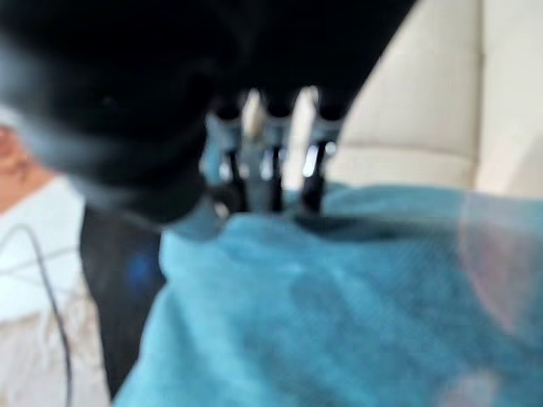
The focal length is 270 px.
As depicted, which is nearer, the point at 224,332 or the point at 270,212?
the point at 224,332

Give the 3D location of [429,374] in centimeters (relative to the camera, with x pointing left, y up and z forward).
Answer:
(-6.0, -5.5, 9.4)

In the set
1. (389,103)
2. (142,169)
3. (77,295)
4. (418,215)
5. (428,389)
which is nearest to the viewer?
(142,169)

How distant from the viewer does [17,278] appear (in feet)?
2.087

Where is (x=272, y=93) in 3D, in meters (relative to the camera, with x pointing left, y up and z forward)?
(-0.004, 0.035, 0.077)

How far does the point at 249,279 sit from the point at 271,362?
32mm

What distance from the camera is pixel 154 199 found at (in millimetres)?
71

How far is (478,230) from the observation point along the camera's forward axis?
0.364 ft

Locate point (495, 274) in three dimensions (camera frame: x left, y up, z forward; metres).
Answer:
(-0.091, -0.022, 0.103)

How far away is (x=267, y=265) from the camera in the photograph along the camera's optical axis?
11.6 centimetres

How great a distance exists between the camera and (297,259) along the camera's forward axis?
4.50 inches

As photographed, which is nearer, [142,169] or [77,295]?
[142,169]

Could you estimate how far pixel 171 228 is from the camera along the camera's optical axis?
86 millimetres

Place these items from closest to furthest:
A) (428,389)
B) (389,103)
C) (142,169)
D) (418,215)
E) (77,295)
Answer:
(142,169), (428,389), (418,215), (389,103), (77,295)

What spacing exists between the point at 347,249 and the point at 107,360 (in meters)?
0.671

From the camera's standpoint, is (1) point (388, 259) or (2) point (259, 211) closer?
(1) point (388, 259)

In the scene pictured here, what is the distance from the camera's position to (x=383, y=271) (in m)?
0.102

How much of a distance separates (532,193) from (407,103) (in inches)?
7.92

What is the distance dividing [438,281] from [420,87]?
413 millimetres

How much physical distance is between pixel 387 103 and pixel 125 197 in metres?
0.454

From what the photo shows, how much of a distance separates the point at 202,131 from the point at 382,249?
8.2cm

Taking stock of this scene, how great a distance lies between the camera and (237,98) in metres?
0.082

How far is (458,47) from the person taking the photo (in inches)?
15.72
